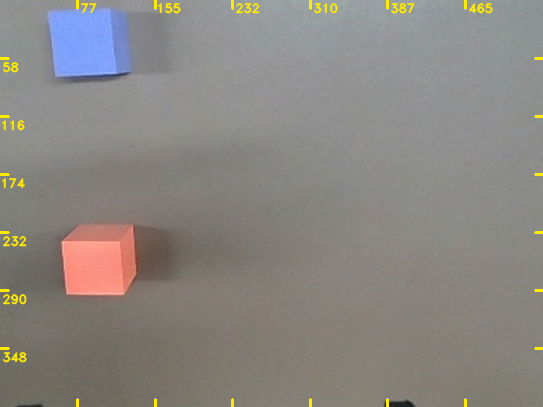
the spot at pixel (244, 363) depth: 27.1 inches
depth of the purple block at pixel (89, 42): 20.8 inches
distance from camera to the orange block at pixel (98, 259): 23.1 inches
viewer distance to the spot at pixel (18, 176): 24.7 inches
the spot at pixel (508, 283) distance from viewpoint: 26.0 inches
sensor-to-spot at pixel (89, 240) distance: 23.2 inches
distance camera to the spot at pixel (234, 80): 23.6 inches
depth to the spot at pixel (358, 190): 24.9 inches
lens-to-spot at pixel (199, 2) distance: 22.8 inches
